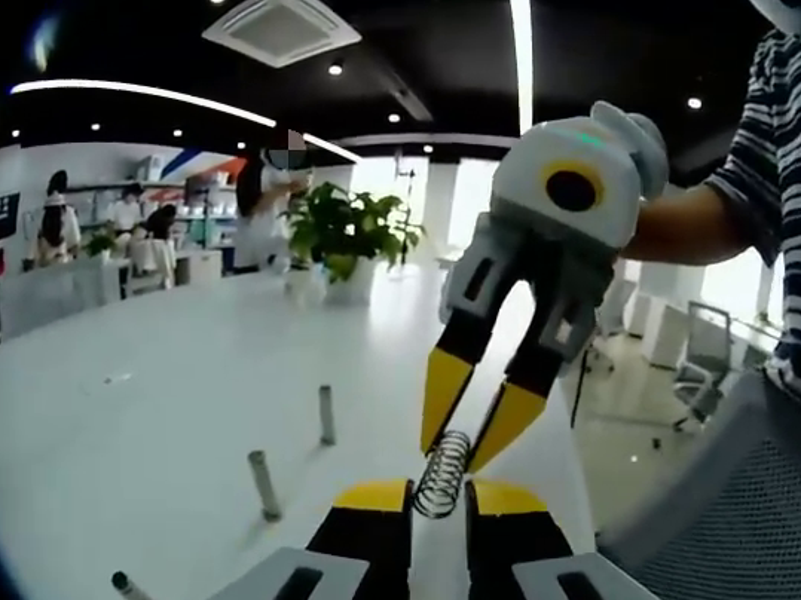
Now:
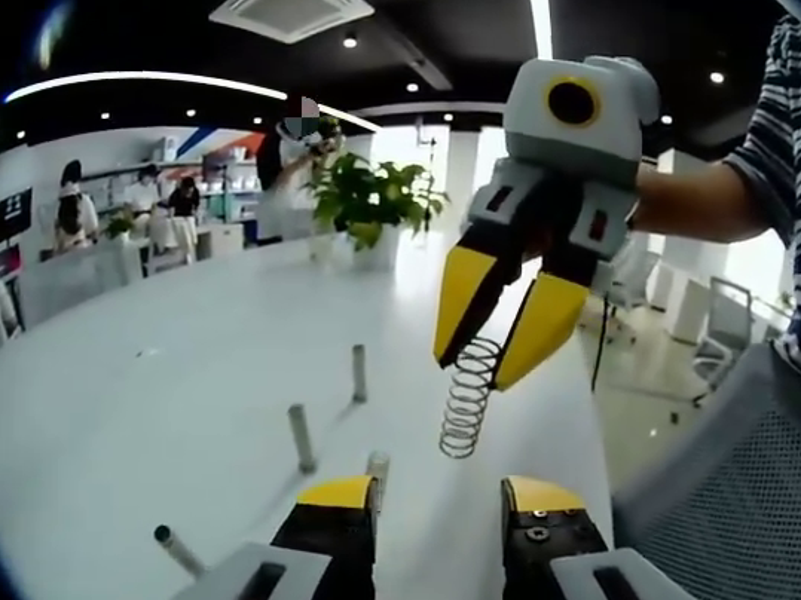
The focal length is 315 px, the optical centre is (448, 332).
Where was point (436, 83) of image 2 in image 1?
[417, 114]
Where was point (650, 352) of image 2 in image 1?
[628, 380]
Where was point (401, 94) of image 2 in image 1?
[383, 124]
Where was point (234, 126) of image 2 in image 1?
[218, 150]
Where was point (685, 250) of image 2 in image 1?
[662, 275]
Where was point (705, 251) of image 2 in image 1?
[681, 275]
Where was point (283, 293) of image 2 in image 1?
[255, 324]
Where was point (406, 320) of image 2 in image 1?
[379, 353]
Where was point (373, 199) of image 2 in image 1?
[349, 231]
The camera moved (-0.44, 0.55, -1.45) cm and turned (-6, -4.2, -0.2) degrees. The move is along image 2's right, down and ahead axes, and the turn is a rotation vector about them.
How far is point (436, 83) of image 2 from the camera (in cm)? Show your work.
Match in image 1: (417, 114)
Lens distortion: too large to triangulate
Depth ≈ 354.1 cm
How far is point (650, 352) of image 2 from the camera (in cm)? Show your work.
Match in image 1: (628, 380)
Lens distortion: too large to triangulate
Depth ≈ 269.9 cm
